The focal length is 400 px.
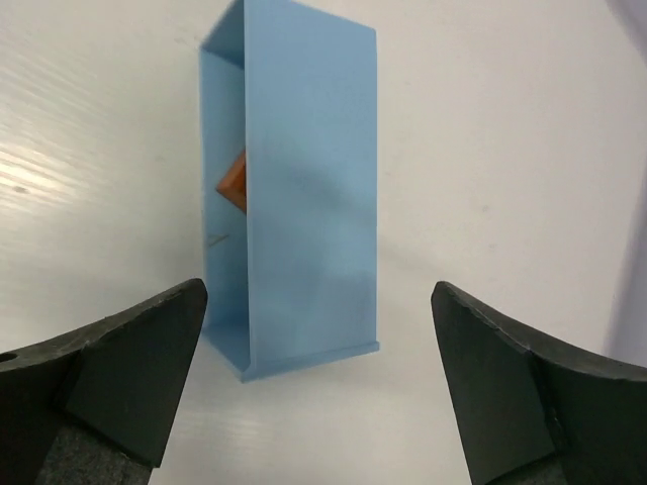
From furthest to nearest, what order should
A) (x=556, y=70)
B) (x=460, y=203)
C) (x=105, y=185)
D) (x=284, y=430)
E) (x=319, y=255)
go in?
1. (x=556, y=70)
2. (x=460, y=203)
3. (x=284, y=430)
4. (x=105, y=185)
5. (x=319, y=255)

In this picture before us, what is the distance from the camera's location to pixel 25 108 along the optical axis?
0.187 metres

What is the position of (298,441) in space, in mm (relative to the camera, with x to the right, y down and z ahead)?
(-23, 139, 271)

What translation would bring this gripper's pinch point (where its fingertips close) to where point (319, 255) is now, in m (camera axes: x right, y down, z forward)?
(0.000, -0.012, 0.034)

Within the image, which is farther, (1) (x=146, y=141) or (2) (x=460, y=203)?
(2) (x=460, y=203)

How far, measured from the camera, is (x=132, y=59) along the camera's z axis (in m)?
0.207

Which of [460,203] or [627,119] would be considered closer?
[460,203]

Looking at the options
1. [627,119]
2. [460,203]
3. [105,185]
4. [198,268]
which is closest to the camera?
[105,185]

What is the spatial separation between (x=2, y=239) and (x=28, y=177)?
0.105ft

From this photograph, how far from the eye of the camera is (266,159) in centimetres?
16.7

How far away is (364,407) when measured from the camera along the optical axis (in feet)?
0.974

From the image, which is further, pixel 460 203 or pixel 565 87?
pixel 565 87

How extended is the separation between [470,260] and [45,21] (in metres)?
0.325

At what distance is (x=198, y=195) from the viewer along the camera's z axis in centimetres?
22.9

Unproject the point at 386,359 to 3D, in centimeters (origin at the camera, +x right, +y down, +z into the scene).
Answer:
(4.2, 9.2, 30.5)

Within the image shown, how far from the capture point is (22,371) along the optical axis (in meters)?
0.065

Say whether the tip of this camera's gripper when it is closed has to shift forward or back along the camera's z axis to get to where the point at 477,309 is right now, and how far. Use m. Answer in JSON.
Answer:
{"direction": "back", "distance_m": 0.038}

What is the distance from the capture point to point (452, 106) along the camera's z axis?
0.323 metres

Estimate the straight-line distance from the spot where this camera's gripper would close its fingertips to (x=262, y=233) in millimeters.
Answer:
37

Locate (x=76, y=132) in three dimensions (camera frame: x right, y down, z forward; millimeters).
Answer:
(-129, -54, 197)

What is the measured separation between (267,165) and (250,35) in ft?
0.174

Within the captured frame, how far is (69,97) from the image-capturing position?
195mm

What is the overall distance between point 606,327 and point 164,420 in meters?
0.514

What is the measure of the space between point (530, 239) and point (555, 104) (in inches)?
5.47

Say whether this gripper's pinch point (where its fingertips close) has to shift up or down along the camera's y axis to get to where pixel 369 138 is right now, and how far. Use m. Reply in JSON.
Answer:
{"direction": "up", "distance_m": 0.068}

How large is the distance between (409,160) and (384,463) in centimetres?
23.8

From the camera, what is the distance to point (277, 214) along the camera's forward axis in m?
0.171
